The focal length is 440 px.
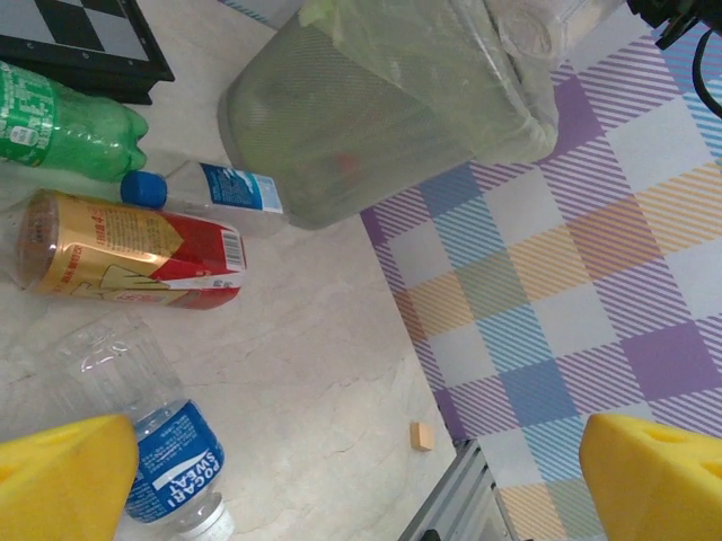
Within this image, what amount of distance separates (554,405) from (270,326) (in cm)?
45.3

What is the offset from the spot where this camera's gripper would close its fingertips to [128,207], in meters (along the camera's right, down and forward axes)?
(-0.151, -0.078, 0.199)

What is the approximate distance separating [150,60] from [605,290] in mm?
601

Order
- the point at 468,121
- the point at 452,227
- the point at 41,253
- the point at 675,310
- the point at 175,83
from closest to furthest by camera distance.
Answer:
the point at 41,253, the point at 468,121, the point at 175,83, the point at 675,310, the point at 452,227

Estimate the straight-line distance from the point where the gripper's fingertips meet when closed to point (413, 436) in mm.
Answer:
511

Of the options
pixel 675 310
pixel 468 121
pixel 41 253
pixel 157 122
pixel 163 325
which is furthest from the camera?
pixel 675 310

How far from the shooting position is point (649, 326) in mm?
576

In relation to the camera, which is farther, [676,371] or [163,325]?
[676,371]

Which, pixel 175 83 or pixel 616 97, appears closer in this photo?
pixel 175 83

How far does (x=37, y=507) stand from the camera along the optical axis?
66mm

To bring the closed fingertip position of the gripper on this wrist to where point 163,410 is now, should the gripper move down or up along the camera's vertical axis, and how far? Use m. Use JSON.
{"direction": "down", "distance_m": 0.049}

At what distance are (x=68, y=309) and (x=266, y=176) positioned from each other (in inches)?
9.59

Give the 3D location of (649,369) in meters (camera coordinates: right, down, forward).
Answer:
(0.391, 0.129, 0.582)

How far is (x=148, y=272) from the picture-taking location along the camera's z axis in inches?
11.54

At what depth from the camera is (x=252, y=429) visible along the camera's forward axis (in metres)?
0.381

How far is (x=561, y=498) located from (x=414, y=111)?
0.608 m

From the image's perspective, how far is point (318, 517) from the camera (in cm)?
40.1

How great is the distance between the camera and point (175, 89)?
1.517ft

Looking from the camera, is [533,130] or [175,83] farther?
[175,83]

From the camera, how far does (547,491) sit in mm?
666

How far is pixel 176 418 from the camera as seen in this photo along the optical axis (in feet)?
0.872

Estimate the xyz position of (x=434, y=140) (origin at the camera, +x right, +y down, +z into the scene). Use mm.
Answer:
(76, -124, 417)

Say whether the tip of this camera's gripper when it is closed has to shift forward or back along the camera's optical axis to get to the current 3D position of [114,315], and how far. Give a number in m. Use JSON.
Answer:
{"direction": "forward", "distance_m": 0.174}

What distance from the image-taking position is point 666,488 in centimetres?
6.9

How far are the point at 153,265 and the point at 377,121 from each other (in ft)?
0.773

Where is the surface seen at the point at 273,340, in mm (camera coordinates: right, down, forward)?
(-80, 68, 440)

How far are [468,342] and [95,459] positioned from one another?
66.7 centimetres
